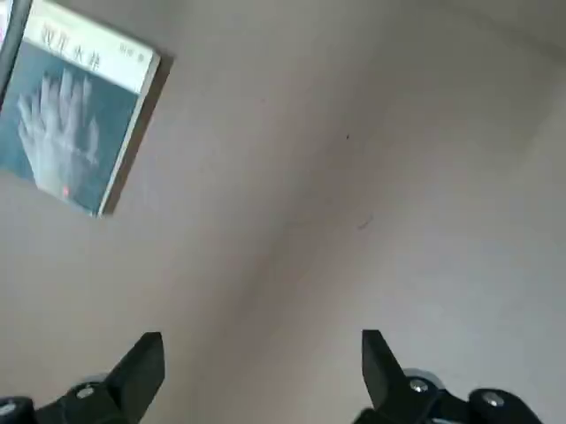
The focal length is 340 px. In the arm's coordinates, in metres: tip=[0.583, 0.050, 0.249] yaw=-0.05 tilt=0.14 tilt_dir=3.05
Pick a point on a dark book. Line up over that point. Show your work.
Dark book: at (75, 123)
Where the gripper would land: (307, 237)
Error right in the picture ≈ -0.281 m
Error up in the picture ≈ 0.139 m
Picture right, in the arm's axes = (cos(yaw), sin(yaw)) = (cos(-0.05), sin(-0.05)) = (0.999, -0.050)
Picture up, in the arm's axes = (-sin(yaw), cos(yaw)) = (0.050, 0.999)
Move = error right × picture right + error up × picture up = -0.281 × (0.999, -0.050) + 0.139 × (0.050, 0.999) = (-0.274, 0.153) m
New position = tip + move = (0.583, 0.050) + (-0.274, 0.153) = (0.309, 0.203) m
Length of the move = √((-0.274)² + 0.153²) = 0.314 m
Lined up before the move (within 0.02 m)? 0.314 ≥ 0.02, so no
